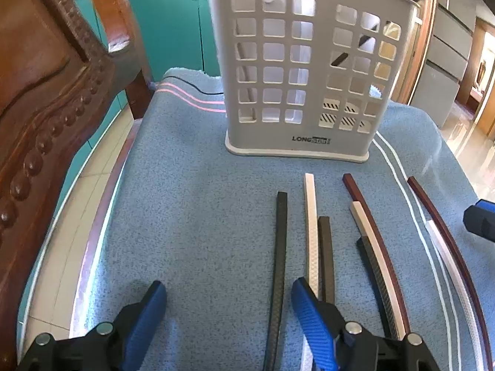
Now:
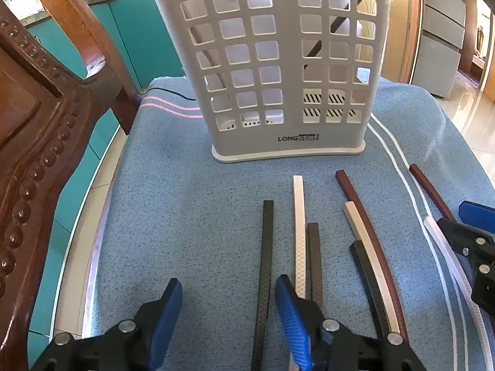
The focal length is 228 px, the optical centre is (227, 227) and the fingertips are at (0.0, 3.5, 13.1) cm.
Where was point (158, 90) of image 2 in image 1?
[175, 78]
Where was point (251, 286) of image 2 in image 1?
[265, 270]
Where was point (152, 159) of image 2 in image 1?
[169, 141]
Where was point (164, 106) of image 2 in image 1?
[180, 94]
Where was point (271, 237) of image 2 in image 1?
[285, 225]
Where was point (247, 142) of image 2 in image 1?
[263, 137]
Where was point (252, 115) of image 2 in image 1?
[273, 111]
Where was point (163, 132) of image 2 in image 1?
[179, 117]
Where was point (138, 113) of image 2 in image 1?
[155, 96]
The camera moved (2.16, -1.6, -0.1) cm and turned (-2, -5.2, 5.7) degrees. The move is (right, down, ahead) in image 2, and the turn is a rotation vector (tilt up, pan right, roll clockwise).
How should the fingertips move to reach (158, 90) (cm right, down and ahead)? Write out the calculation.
Same point in image 1: (175, 78)
Lens distortion: large, but it has little effect on this depth
Without the rotation = (175, 78) rotated by (2, 5.2, -5.7) degrees = (181, 74)
Parallax in x = 181 - 158 = 23 px
Pixels from centre = 181 - 227 = -46 px
Depth = (focal length · move right - pixels from centre · move ahead) / parallax = (228 · 2.16 - (-46) · (-0.1)) / 23 = (492.48 - 4.6) / 23 = 487.88 / 23 = 21.2 cm
Right of the camera ≈ -7.8 cm
Down from the camera ≈ -15.3 cm
From the fingertips = (right, down, depth) - fingertips = (-7.8, -15.3, 21.2) - (0.0, 3.5, 13.1) = (-7.8, -18.8, 8.1) cm
Between the fingers? no
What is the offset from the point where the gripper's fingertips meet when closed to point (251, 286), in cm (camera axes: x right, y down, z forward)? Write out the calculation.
Same point in image 1: (265, 270)
Lens distortion: small
Without the rotation = (265, 270) rotated by (2, 5.2, -5.7) degrees = (290, 258)
Parallax in x = 290 - 251 = 39 px
Pixels from centre = 290 - 227 = 63 px
Depth = (focal length · move right - pixels from centre · move ahead) / parallax = (228 · 2.16 - 63 · (-0.1)) / 39 = (492.48 - (-6.3)) / 39 = 498.78 / 39 = 12.8 cm
Right of the camera = (x - centre x) · depth / focal length = (251 - 227) · 12.8 / 228 = 1.3 cm
Down from the camera = (y - centre y) · depth / focal length = (286 - 227) · 12.8 / 228 = 3.3 cm
From the fingertips = (right, down, depth) - fingertips = (1.3, 3.3, 12.8) - (0.0, 3.5, 13.1) = (1.3, -0.2, -0.3) cm
Between the fingers? yes
